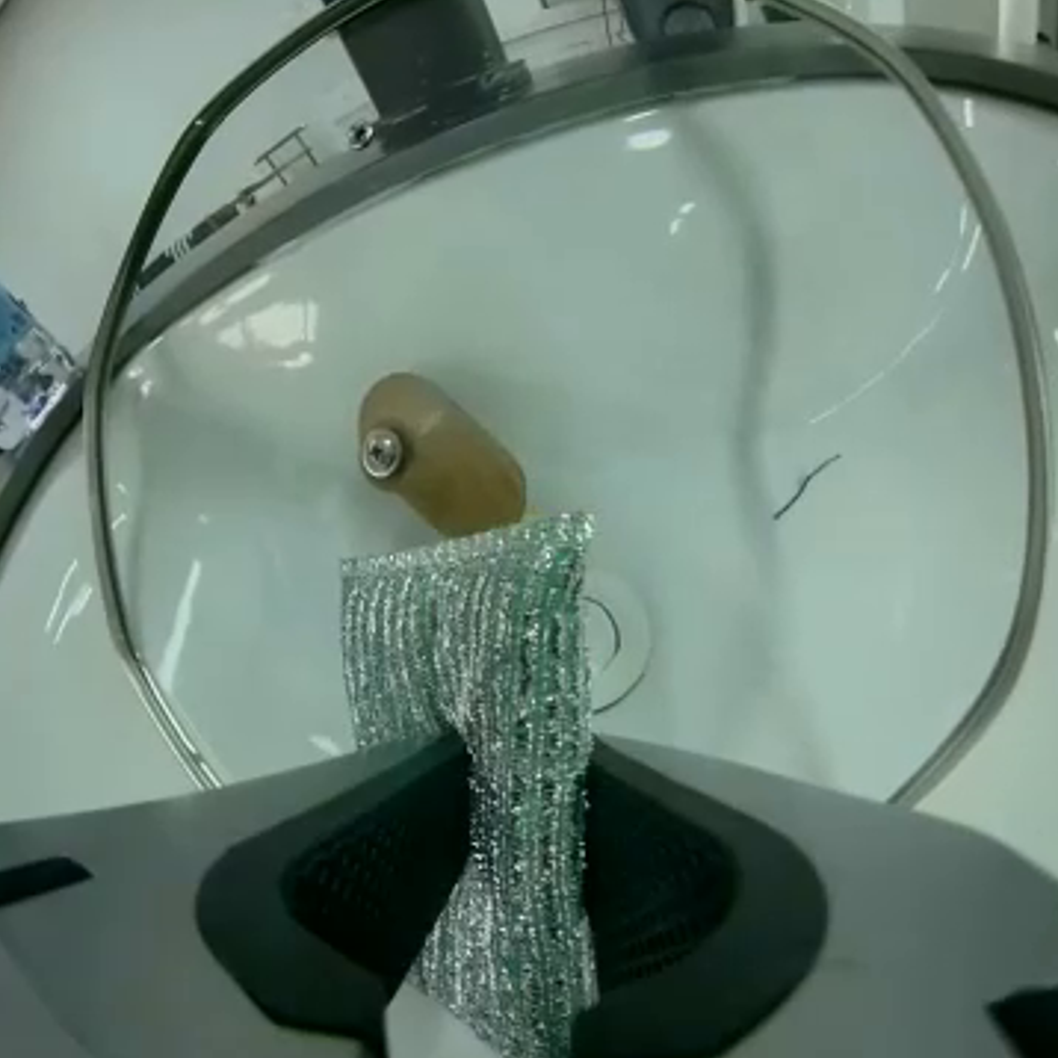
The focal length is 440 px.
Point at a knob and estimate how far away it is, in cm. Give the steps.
Position in the image: (444, 453)
Edges: (403, 501), (473, 421)
Span in pixels = √((473 − 403)² + (501 − 421)²) = 106 px
Physical span ≈ 3.3 cm
Distance from the camera = focal length × physical span / span in pixels = 440 × 3.3 / 106 = 13.7 cm
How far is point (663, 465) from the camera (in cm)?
16.0
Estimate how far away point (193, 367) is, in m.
0.16
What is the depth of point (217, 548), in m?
0.18
